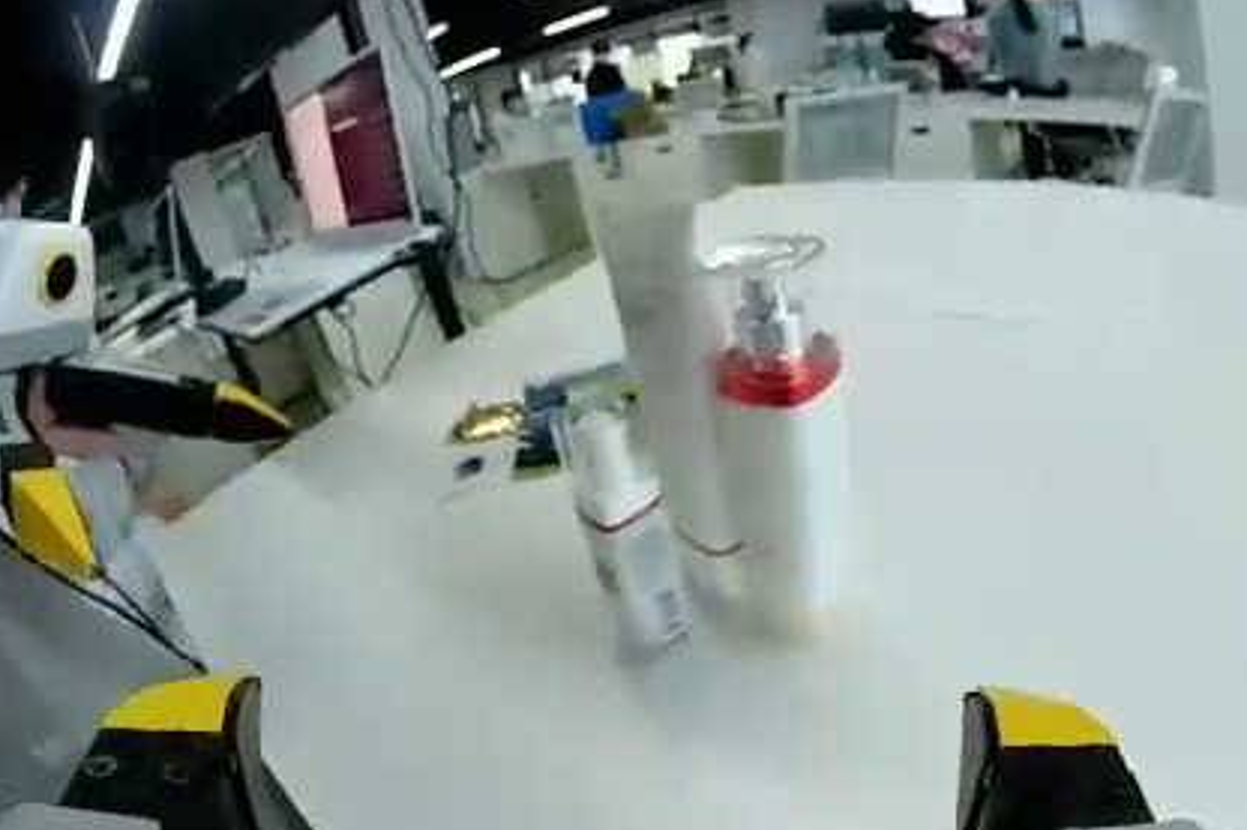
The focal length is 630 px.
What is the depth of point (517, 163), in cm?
338.8
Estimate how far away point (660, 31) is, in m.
4.96
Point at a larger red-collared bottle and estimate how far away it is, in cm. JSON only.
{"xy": [777, 370], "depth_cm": 20.1}
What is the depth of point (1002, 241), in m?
0.61
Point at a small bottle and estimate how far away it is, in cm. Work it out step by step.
Location: (619, 492)
Endpoints: (586, 537), (667, 515)
Size in pixels = √((667 - 586)² + (537 - 515)²) = 84 px
True size ≈ 3.2 cm
Depth = focal length × true size / size in pixels = 630 × 3.2 / 84 = 24.0 cm
